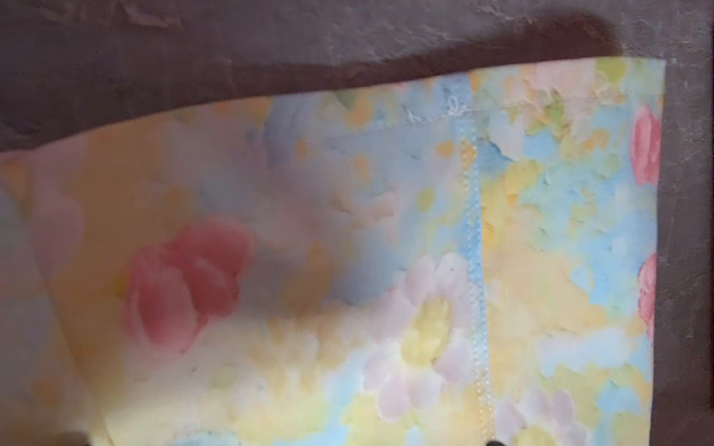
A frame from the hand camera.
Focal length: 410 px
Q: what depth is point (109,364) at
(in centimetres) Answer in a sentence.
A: Point (109,364) has a depth from the camera of 9.0 centimetres.
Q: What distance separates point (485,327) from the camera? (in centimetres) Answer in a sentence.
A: The depth of point (485,327) is 15.2 centimetres.
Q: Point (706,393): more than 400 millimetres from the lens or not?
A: no
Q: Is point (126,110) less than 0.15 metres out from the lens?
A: yes
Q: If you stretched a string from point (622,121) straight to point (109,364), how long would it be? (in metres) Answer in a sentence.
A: The 3D distance between point (622,121) and point (109,364) comes to 0.188 metres.
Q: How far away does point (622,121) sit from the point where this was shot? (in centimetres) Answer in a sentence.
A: The estimated depth of point (622,121) from the camera is 17.3 centimetres.
